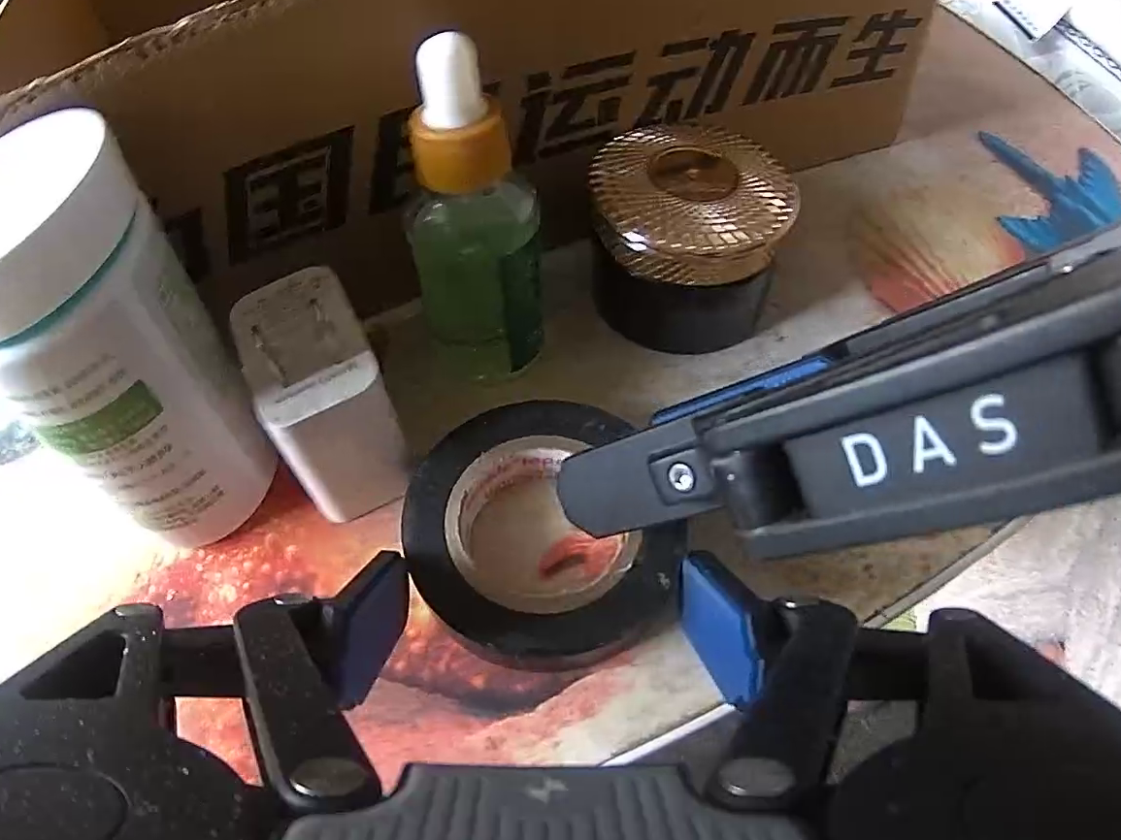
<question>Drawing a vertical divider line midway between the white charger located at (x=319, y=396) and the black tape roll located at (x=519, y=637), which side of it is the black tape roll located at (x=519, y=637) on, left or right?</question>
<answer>right</answer>
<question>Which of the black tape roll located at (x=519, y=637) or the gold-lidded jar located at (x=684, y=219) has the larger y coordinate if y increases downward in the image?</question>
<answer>the black tape roll</answer>
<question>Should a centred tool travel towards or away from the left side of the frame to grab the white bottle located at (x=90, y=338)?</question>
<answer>towards</answer>
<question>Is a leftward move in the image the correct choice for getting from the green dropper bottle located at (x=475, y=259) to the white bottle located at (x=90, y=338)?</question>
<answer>yes</answer>
